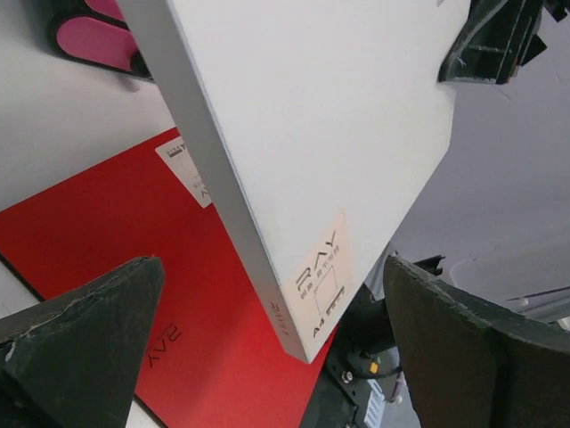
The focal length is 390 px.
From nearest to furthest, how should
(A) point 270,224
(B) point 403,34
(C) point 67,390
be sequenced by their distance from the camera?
(C) point 67,390
(A) point 270,224
(B) point 403,34

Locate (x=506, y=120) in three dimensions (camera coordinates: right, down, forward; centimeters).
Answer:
(36.9, -15.5, 65.3)

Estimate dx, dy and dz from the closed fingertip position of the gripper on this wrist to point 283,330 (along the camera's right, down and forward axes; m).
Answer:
(0.005, 0.046, 0.069)

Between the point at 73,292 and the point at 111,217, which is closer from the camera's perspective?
the point at 73,292

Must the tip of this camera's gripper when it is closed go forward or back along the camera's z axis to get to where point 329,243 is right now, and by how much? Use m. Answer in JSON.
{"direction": "forward", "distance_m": 0.061}

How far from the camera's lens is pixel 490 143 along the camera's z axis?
2.209ft

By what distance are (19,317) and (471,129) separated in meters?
0.72

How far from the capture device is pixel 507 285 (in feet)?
1.36

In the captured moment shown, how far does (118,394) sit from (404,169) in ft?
0.75

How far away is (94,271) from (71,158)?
11.1 cm

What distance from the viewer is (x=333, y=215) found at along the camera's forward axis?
20.6cm

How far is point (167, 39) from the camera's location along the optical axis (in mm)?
106

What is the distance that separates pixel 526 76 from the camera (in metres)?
0.62

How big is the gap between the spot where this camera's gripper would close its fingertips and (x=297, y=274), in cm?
4.6

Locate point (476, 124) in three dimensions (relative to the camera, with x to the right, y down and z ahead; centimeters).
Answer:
(32.7, -15.3, 67.0)

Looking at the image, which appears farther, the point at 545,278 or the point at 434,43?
the point at 545,278

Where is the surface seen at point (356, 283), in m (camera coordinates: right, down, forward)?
(0.048, 0.047, 0.262)

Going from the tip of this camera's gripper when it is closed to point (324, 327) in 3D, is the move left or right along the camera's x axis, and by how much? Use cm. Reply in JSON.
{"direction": "right", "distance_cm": 3.0}

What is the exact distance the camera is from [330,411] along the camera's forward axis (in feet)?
1.37

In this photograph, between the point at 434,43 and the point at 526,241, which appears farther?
the point at 526,241

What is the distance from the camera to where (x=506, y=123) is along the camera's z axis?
2.148ft

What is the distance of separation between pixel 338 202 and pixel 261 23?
0.342ft

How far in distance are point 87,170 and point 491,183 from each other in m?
0.65

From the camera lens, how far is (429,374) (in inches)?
4.13

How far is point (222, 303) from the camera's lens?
0.37 m

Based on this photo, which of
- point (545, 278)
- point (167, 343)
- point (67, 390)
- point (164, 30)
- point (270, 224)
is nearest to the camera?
point (67, 390)

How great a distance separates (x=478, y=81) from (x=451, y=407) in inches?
10.99
